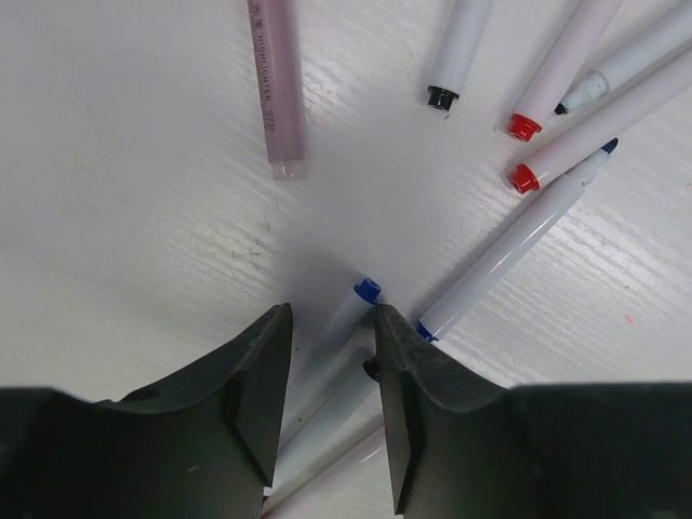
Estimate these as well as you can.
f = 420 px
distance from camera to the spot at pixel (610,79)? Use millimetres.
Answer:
It's roughly 121 millimetres from the lens.
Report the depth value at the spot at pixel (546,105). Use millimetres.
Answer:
It's 123 millimetres away.
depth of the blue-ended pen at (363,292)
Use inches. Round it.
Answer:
Looks like 6 inches.
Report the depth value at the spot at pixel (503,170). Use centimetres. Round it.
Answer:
I'd estimate 13 centimetres.
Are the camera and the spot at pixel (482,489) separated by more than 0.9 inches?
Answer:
yep
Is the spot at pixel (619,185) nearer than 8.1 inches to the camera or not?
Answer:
yep
